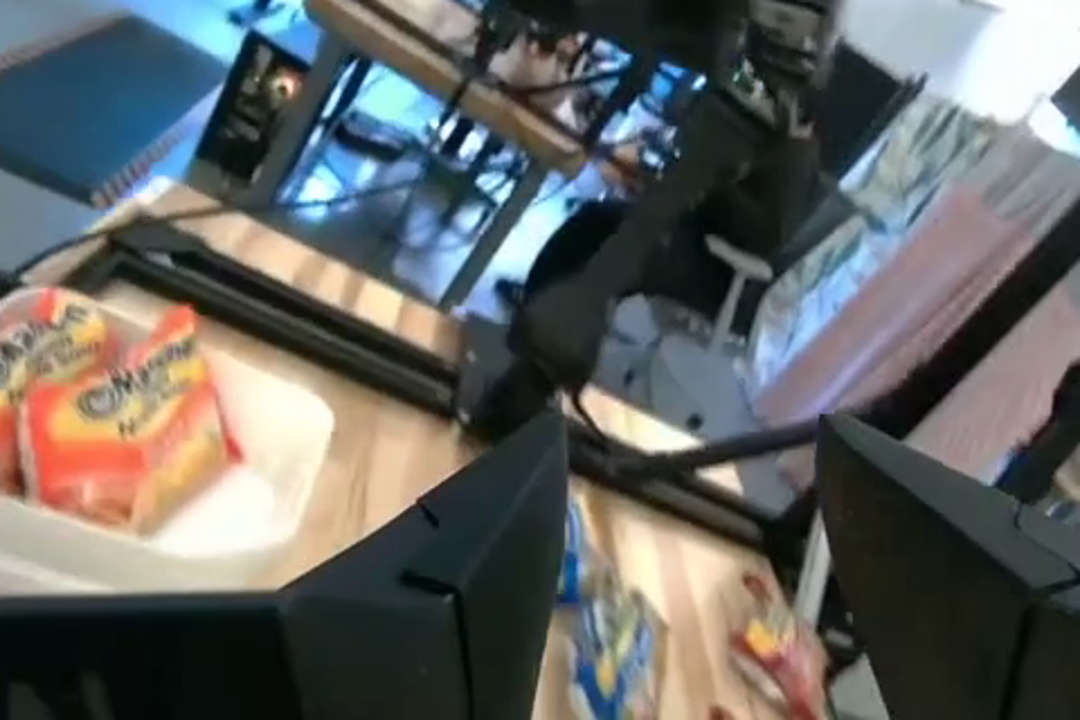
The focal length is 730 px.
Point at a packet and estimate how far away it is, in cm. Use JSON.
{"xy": [127, 448], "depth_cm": 38.7}
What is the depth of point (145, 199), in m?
0.657
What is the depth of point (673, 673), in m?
0.637
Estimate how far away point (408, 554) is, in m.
0.064
